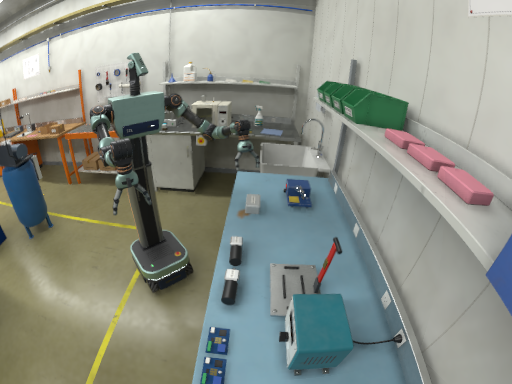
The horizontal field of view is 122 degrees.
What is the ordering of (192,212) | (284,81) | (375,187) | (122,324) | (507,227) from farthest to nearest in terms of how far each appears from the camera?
1. (284,81)
2. (192,212)
3. (122,324)
4. (375,187)
5. (507,227)

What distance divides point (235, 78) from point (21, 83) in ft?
14.843

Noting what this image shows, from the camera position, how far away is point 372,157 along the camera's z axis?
119.9cm

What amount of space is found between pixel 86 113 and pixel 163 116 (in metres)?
3.170

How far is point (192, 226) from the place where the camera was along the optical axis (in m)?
2.535

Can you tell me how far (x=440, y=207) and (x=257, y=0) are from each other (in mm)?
3327

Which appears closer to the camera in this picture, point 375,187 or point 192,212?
point 375,187

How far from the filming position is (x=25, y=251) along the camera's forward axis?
1.775 metres

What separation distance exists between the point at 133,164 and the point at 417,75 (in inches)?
66.24

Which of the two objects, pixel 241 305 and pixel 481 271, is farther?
pixel 241 305

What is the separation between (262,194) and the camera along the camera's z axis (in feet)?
4.981

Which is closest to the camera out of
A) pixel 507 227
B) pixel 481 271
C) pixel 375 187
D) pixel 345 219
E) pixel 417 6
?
pixel 507 227

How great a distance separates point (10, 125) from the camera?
128.35 inches

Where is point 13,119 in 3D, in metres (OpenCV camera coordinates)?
(-5.369, -1.605, 3.198)

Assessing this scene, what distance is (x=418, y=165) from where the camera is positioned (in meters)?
0.492

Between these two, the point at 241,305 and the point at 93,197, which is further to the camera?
the point at 93,197

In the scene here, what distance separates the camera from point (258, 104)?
3.202 metres

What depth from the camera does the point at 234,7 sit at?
2.520 m

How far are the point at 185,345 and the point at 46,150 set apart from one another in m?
4.822

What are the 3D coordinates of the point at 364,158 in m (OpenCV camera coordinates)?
(0.637, -0.197, 1.305)

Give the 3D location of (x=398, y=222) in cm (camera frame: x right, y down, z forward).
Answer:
(61.3, 13.1, 90.6)

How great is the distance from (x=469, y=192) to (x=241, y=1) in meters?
3.356

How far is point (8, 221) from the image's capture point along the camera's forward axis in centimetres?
210.7
